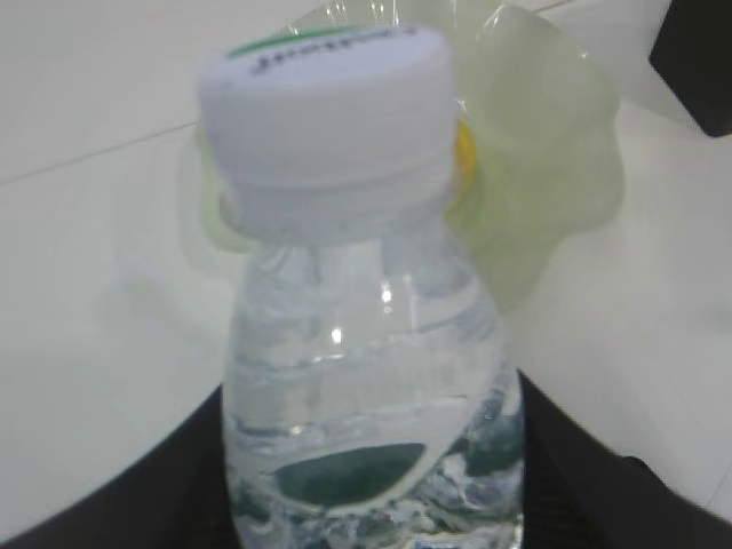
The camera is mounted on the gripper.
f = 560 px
What depth does the camera see the spot at (571, 412) at?
A: 8.5cm B: 26.5cm C: 12.4cm D: 18.1cm
-> B
Can you tell how far the spot at (633, 351) is from the camera?
A: 18.3cm B: 41.5cm C: 27.6cm D: 62.6cm
-> C
The plate near (549, 173) — depth?
A: 21.9cm B: 30.9cm
-> B
From the camera, how far is the spot at (520, 157)?
A: 33.0cm B: 18.2cm
-> A
